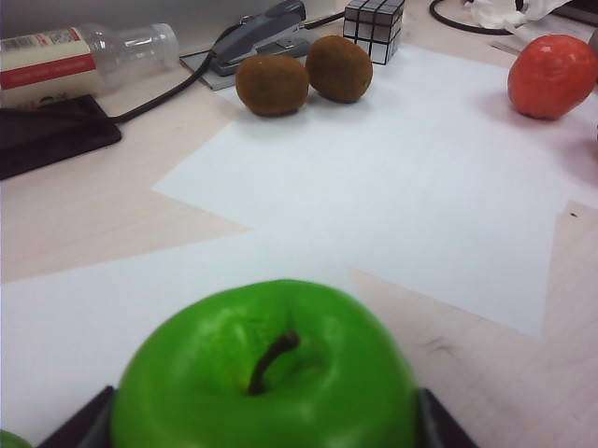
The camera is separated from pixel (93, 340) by 24.6 centimeters.
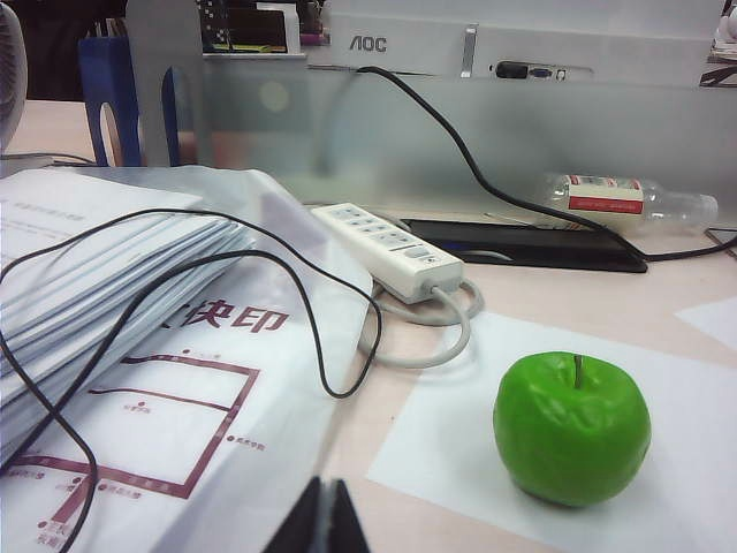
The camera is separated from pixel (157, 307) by 35.1 centimeters.
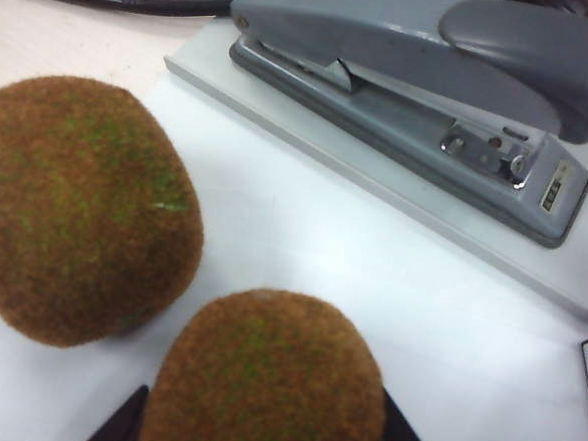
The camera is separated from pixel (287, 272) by 14.7 centimeters.
